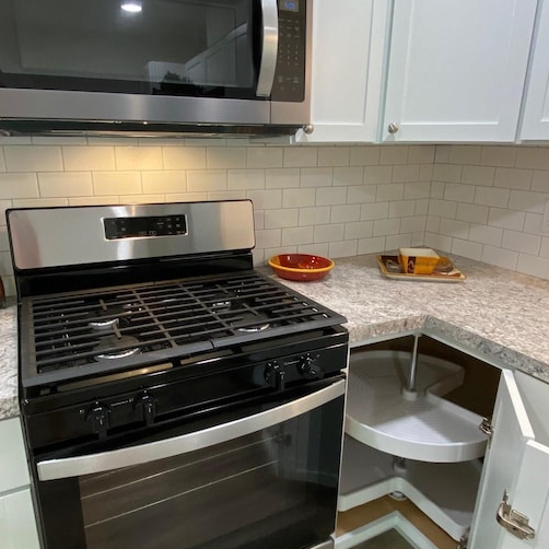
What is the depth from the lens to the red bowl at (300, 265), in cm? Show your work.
Edge pixels: (267, 264), (333, 268)
Actual size parallel to the image plane ≈ 23.0 cm
Size in pixels = sqrt((333 - 267)^2 + (268 - 264)^2) = 66 px
Focal length ≈ 470 px
Depth = focal length * actual size / size in pixels = 470 * 23.0 / 66 = 163.8 cm
